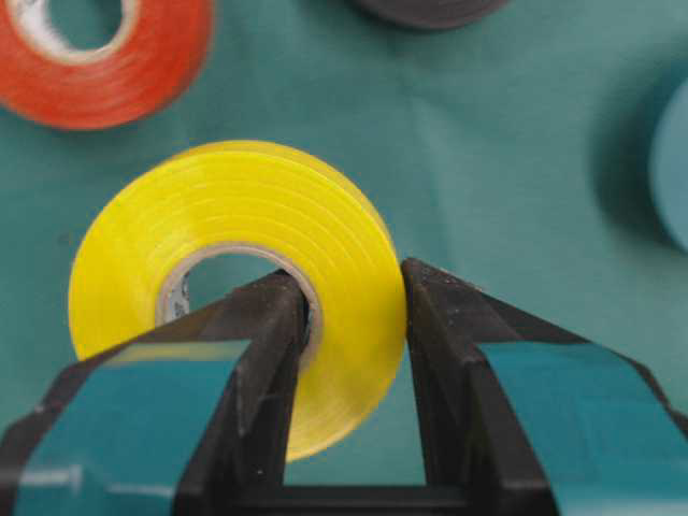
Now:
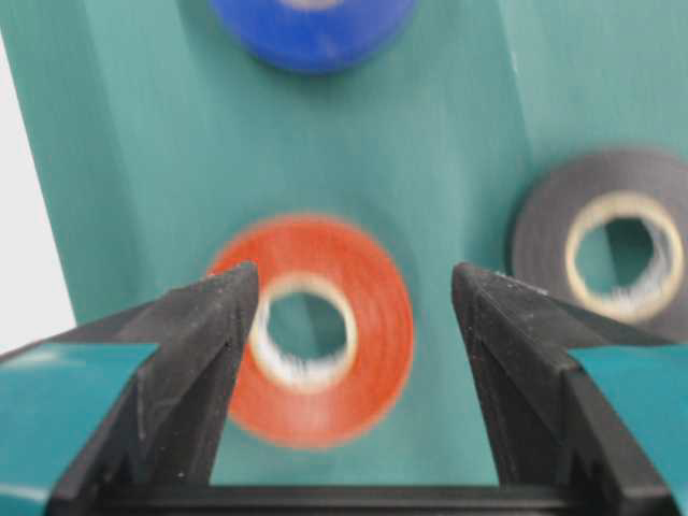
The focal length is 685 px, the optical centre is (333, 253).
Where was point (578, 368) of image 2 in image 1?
on the gripper
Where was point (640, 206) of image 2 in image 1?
out of view
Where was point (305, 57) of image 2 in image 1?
out of view
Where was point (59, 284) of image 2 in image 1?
out of view
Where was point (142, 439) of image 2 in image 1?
on the gripper
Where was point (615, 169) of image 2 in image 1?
out of view
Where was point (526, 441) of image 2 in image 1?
on the gripper
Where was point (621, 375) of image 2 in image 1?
on the gripper
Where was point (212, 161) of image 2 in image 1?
out of view
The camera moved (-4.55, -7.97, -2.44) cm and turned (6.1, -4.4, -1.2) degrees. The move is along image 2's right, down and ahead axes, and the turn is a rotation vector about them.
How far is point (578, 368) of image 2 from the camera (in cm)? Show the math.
Match in image 1: it moves with the camera, so can't triangulate
Depth ≈ 9.5 cm
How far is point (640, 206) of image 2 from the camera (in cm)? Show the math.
Match in image 1: out of view, so can't triangulate
Depth ≈ 21.5 cm
